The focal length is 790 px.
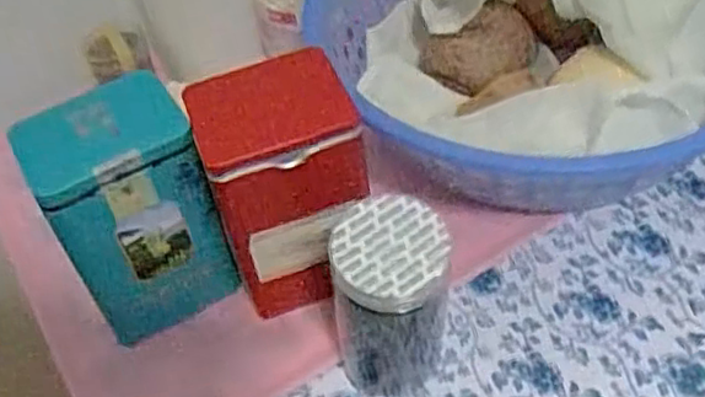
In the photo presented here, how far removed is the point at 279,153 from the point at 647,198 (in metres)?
0.26

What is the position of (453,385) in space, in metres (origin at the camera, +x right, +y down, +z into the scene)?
(0.058, 0.106, 0.449)

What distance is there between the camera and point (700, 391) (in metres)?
0.44

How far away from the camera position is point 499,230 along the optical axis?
20.16 inches

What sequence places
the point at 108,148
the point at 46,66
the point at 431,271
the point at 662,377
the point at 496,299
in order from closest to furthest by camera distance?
the point at 431,271, the point at 108,148, the point at 662,377, the point at 496,299, the point at 46,66

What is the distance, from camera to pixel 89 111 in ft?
1.35

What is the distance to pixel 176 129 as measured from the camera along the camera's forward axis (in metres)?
0.41

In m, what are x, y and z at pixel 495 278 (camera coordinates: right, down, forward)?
(0.089, 0.050, 0.493)

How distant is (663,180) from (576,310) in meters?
0.12

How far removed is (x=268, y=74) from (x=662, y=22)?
0.893ft

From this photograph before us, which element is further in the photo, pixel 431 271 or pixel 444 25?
pixel 444 25

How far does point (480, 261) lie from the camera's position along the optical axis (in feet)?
1.64

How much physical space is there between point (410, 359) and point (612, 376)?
0.11m

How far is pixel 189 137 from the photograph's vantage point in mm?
410

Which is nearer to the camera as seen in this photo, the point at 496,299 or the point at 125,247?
the point at 125,247

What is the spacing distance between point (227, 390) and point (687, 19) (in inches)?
14.93

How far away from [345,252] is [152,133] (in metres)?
0.12

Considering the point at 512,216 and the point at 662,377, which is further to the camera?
the point at 512,216

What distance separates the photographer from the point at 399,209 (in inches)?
14.90

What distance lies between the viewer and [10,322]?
1.586ft

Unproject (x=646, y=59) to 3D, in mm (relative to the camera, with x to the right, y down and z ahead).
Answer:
(194, -92, 523)

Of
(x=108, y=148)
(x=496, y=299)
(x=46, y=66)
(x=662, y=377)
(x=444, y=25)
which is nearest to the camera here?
(x=108, y=148)

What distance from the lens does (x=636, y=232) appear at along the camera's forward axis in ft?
1.66
